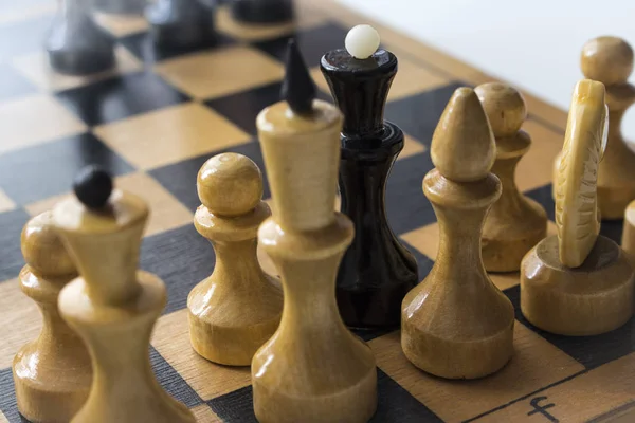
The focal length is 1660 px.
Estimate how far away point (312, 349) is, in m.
0.371
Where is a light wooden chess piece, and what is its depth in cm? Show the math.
Pixel: (458, 274)
Endpoints: (456, 378), (465, 88)
Apparent size = √((465 - 456)² + (378 - 88)²) = 290 px
True size ≈ 6.8 cm
Distance from the camera = focal length × true size / apparent size = 1660 × 6.8 / 290 = 38.9 cm
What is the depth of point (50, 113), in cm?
55.0
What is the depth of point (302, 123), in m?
0.348
